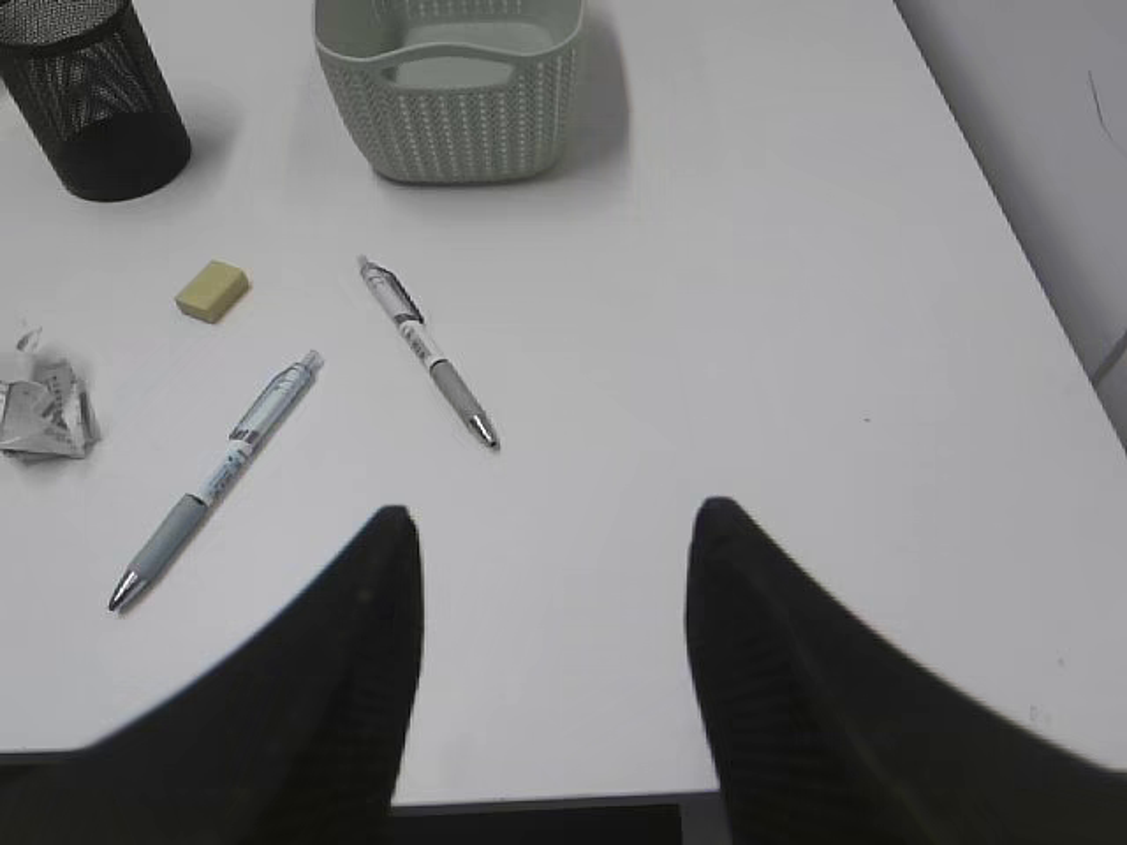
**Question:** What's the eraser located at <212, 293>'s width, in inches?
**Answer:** The eraser located at <212, 293>: about 1.4 in.

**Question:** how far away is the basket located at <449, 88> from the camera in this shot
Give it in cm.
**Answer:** 45.1 cm.

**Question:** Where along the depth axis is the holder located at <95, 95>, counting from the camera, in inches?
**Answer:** Roughly 18.3 in from the viewpoint.

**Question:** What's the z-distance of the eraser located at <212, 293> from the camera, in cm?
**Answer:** Roughly 45.0 cm from the viewpoint.

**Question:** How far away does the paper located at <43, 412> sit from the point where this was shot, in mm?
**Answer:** Looks like 395 mm.

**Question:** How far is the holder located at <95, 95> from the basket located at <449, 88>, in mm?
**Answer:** It's about 191 mm.

